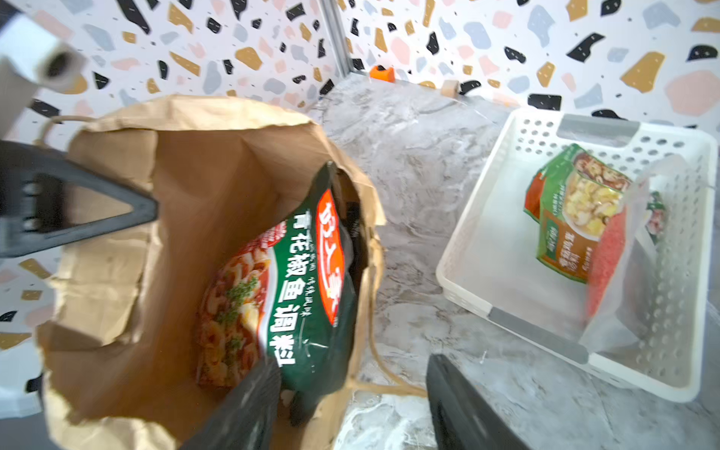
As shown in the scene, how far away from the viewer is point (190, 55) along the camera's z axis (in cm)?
50.8

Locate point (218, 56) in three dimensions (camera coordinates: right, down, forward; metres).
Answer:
(-0.310, -0.342, 0.544)

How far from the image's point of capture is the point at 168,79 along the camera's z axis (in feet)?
1.648

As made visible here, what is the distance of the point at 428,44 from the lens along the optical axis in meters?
0.563

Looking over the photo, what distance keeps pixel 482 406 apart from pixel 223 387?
26.5 cm

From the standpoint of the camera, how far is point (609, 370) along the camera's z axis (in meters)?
0.219

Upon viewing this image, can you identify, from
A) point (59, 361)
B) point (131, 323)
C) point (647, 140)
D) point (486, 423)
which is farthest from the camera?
point (647, 140)

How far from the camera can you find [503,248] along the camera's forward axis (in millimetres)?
373

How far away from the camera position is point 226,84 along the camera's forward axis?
1.889 feet

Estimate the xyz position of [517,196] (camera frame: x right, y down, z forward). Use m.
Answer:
(0.247, -0.041, 0.406)

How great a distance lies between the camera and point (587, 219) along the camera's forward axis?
331mm

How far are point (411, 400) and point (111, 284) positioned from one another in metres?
0.318

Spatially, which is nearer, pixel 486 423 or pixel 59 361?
pixel 486 423

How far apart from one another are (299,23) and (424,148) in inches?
17.65

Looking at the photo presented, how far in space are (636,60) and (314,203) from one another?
0.507 meters

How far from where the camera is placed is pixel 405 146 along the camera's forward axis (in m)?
0.527
